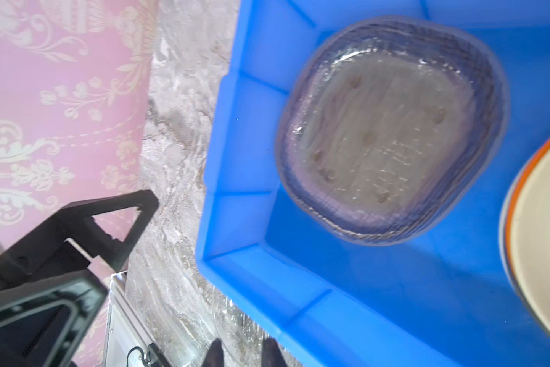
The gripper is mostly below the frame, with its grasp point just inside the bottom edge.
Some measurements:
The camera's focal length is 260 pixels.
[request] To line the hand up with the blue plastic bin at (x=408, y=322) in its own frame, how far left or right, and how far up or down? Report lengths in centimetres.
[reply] Right by 14.0 centimetres, down by 8.7 centimetres.
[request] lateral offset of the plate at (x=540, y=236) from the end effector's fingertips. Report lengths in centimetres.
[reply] Right by 16.2 centimetres.
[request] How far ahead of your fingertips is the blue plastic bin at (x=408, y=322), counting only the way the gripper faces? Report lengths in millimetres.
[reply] 90 millimetres.
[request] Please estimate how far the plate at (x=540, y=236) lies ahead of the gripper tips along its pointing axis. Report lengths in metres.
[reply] 0.056 metres.
